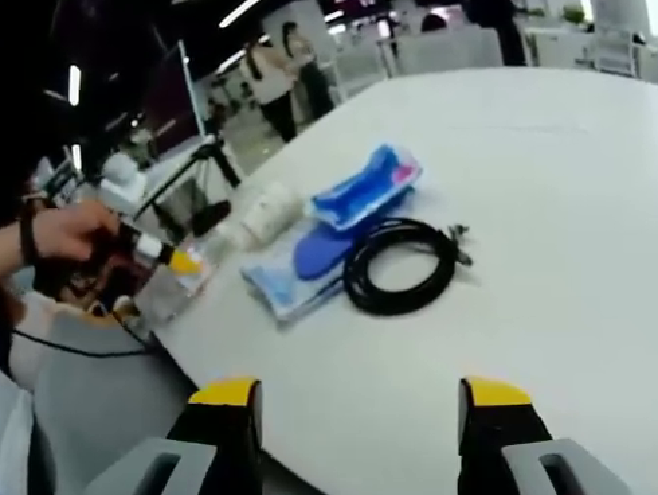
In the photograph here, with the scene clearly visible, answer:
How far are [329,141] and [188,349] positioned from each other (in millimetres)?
534

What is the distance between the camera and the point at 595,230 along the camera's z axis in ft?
0.633

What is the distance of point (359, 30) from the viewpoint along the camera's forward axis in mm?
2958

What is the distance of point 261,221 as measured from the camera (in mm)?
380

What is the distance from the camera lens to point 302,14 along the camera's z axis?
321.6 cm

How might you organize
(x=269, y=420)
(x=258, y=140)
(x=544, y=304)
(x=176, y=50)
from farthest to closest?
(x=258, y=140) > (x=176, y=50) > (x=269, y=420) > (x=544, y=304)

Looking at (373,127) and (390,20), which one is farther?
(390,20)

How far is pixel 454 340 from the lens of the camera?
0.197 meters

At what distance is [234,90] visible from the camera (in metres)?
4.281

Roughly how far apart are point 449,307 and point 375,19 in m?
3.950

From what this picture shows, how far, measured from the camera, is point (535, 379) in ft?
0.471

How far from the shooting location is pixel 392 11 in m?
2.721

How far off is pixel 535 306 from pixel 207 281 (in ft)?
1.376

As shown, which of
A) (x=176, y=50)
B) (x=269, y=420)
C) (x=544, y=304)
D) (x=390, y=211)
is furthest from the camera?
(x=176, y=50)

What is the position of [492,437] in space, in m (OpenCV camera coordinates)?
(0.044, 0.053, 0.056)

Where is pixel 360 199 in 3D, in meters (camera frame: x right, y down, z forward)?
(0.038, -0.058, 0.342)

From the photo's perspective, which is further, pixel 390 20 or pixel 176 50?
pixel 390 20

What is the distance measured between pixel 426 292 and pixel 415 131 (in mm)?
401

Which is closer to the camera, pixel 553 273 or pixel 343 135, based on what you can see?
pixel 553 273

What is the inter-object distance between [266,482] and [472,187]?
0.383m

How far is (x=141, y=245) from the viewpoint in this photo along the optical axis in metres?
0.304

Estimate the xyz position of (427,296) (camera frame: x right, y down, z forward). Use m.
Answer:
(0.083, 0.042, 0.229)

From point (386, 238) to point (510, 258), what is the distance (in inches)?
5.06
